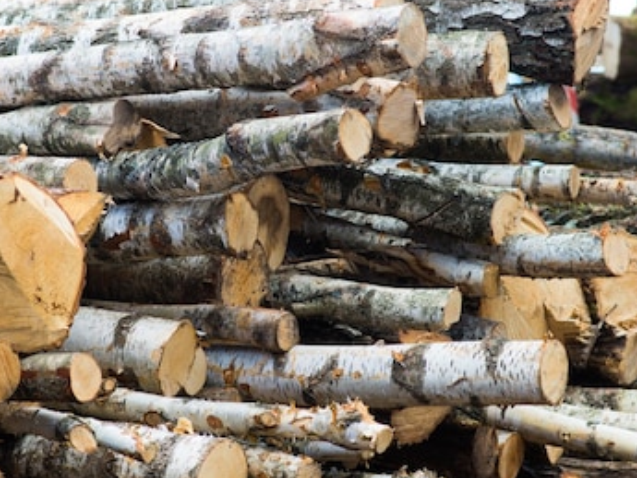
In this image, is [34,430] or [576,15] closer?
[34,430]

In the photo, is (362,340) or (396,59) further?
(362,340)

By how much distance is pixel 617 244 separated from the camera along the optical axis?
6227mm

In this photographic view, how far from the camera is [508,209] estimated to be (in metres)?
6.36

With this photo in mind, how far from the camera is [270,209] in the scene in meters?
6.11

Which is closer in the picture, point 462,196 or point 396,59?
point 396,59

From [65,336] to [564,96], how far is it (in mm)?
2647

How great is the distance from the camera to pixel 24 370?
4965 millimetres

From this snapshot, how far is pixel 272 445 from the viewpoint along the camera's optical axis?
563 cm

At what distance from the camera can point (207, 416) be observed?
5.47 meters

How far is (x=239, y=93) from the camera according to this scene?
6.12 m

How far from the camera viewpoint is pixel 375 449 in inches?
202

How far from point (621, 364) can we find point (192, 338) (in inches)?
95.4

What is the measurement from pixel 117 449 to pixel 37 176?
1398mm

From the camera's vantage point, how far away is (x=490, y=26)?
6571 mm

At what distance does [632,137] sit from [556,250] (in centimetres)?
238

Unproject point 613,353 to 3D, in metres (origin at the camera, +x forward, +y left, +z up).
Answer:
(7.17, -1.33, -0.52)

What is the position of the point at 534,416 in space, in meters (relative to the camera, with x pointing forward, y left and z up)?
(6.22, -0.85, -0.70)

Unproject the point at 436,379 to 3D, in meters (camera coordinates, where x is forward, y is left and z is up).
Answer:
(5.57, -0.42, -0.50)

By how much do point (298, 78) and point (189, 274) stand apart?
963mm
